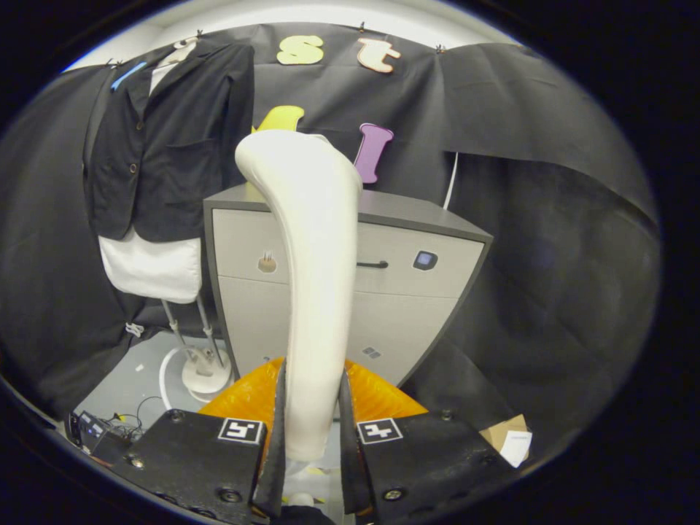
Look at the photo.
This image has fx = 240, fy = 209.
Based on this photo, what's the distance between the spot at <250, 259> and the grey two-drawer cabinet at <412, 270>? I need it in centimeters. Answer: 30.1 cm
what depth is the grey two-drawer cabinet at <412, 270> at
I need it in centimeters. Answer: 44.7 cm
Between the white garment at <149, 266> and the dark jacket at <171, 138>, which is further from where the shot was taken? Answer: the white garment
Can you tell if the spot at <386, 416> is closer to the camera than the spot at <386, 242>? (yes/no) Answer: yes
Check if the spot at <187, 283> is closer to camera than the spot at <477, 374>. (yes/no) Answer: yes
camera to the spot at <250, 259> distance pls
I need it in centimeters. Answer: 40.3 cm
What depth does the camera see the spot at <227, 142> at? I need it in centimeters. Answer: 40.0 cm
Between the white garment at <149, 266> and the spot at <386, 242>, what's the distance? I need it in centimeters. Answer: 53.1 cm
